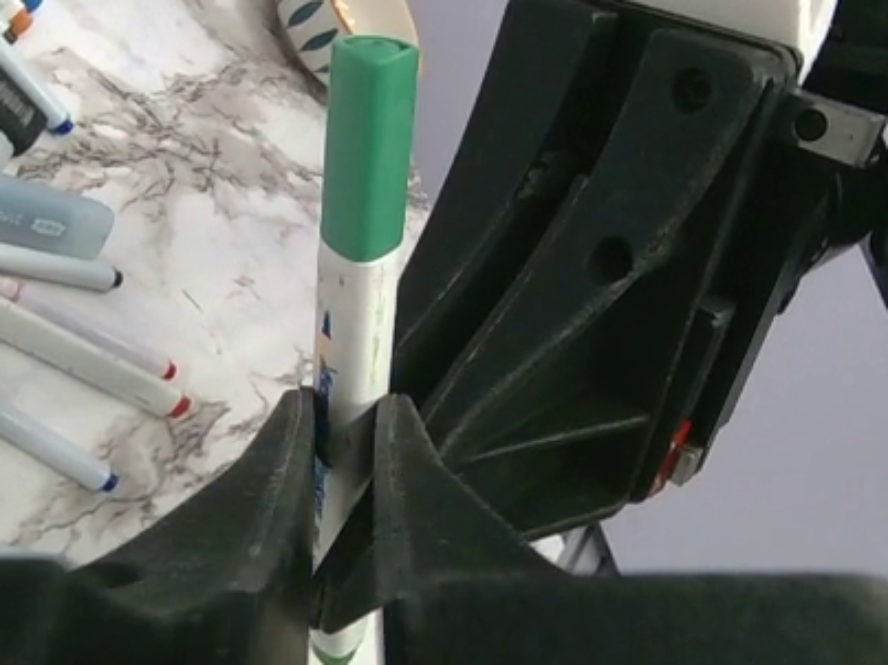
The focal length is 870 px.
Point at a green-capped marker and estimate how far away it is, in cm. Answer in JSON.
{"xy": [371, 67], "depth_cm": 11.4}
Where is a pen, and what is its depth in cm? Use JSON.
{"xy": [9, 421], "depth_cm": 27.4}
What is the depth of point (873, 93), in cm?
21.7
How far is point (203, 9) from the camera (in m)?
0.458
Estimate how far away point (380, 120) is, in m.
0.118
